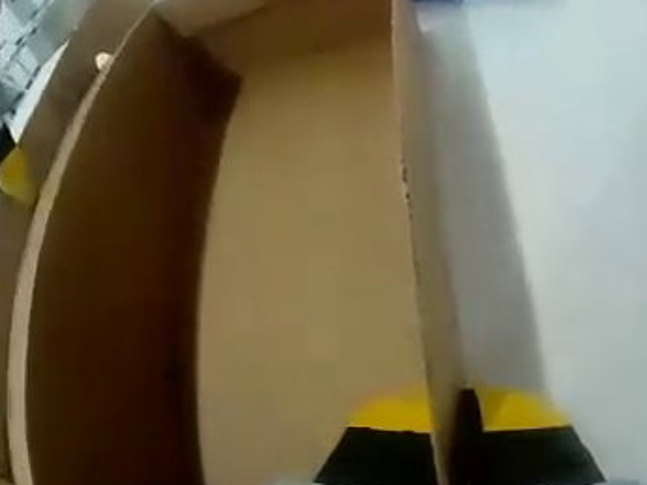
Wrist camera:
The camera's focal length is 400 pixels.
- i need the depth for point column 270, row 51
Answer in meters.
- 0.241 m
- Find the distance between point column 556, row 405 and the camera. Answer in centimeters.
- 12.0 cm
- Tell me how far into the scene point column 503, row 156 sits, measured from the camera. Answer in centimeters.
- 16.5 cm
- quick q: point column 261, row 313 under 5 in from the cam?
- No
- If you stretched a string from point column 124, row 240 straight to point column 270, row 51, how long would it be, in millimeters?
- 150 mm
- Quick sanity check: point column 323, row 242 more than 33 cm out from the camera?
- No
